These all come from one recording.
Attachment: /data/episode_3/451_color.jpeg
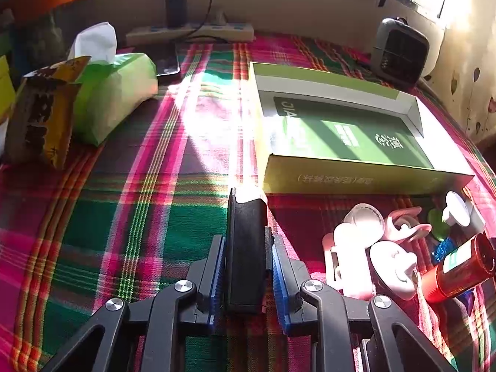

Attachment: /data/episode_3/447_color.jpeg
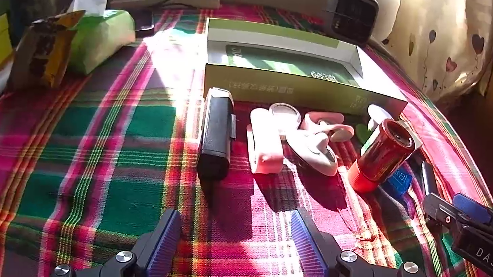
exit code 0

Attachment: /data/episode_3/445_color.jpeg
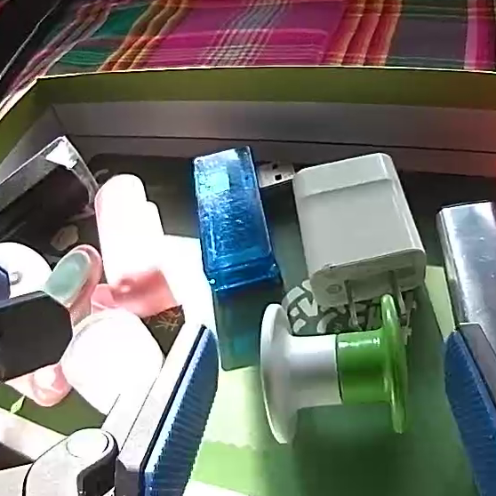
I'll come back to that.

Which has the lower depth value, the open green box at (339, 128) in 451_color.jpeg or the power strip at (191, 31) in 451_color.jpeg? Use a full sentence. Of the open green box at (339, 128) in 451_color.jpeg and the power strip at (191, 31) in 451_color.jpeg, the camera is closer to the open green box.
